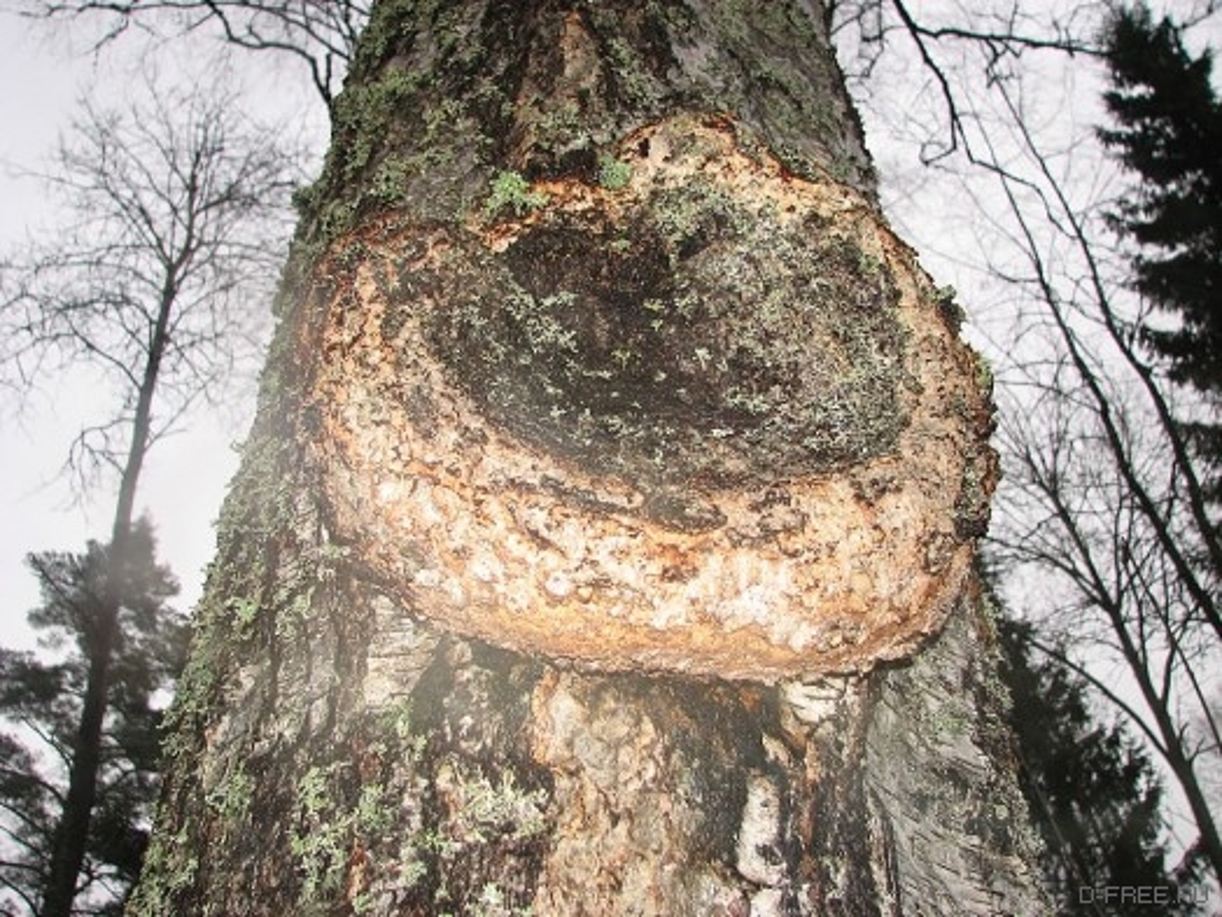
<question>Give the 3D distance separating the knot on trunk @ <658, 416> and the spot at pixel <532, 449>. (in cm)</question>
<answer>About 8.3cm</answer>
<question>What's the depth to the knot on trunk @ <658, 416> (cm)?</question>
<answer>About 52.2cm</answer>
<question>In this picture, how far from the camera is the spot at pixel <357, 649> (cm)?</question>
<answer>About 48.7cm</answer>
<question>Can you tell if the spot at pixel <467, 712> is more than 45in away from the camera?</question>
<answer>No</answer>
